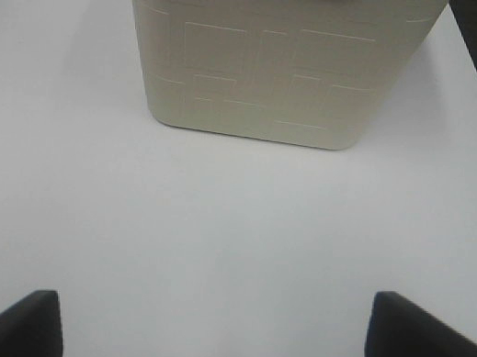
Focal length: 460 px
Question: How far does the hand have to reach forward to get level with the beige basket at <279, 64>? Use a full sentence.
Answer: The approach depth from the fingertips to the beige basket at <279, 64> is about 28.0 cm.

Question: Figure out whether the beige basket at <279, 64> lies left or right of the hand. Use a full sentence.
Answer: Relative to the end effector, the beige basket at <279, 64> falls on the right.

